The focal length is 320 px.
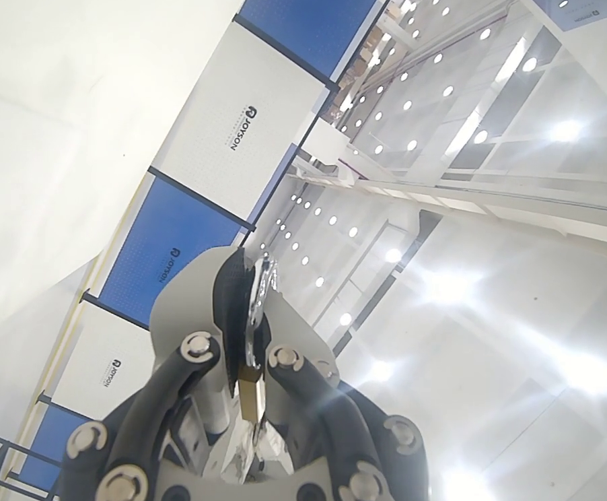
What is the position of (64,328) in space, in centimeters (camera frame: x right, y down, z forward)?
(-247.0, 80.1, 294.6)

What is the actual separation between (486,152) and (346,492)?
683.4cm

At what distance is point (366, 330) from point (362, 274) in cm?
122.9

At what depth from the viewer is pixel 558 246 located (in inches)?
211.15

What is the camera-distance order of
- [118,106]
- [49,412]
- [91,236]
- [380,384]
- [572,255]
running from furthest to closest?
1. [380,384]
2. [572,255]
3. [49,412]
4. [91,236]
5. [118,106]

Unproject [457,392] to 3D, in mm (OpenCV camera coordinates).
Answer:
(2417, 2224, 5168)

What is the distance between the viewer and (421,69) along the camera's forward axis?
7.686 meters

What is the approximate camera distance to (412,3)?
7.311m

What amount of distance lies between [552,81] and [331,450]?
274.73 inches

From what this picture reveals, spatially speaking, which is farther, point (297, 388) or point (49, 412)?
point (49, 412)

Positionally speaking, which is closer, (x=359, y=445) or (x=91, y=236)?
(x=359, y=445)

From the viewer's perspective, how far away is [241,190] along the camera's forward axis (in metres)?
2.914

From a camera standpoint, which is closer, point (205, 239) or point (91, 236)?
point (91, 236)

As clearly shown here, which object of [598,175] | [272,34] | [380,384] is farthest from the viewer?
[380,384]

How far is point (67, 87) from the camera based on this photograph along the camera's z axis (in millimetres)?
228

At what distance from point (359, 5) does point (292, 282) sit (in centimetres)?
642.4

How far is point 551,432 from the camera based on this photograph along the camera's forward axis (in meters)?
4.552

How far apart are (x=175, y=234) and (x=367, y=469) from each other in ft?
10.249

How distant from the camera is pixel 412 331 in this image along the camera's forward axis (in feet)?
19.900

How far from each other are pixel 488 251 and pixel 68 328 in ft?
20.902

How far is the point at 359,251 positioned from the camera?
7.485 metres

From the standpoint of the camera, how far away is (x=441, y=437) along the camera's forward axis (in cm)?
500.5

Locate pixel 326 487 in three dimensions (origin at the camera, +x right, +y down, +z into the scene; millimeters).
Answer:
(5, 47, 61)
